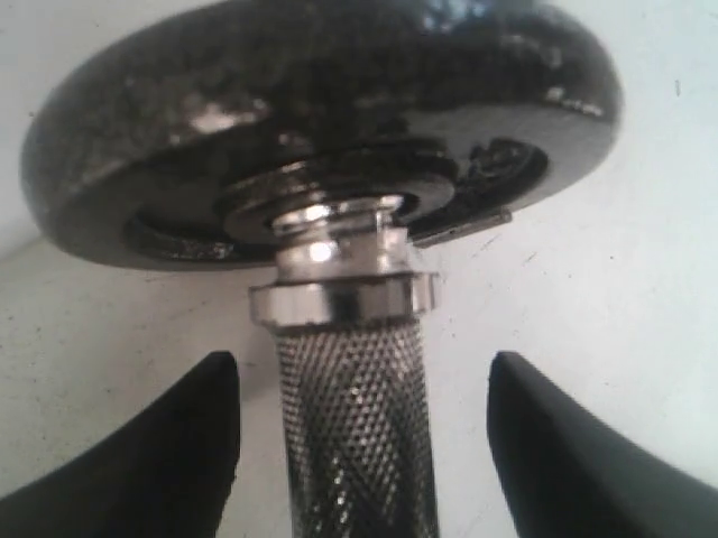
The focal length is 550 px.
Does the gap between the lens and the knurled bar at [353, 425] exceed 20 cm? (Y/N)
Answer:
N.
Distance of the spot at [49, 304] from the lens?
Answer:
Around 4.4 in.
